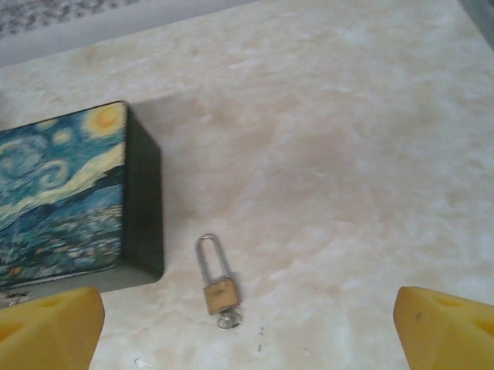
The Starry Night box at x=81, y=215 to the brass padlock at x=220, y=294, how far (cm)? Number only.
14.3
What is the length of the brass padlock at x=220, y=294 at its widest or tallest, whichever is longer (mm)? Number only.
81
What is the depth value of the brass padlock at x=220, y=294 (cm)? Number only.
28.5
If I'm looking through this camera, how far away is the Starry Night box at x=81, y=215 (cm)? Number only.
26.3
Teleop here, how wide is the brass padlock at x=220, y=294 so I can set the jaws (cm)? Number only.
2.7
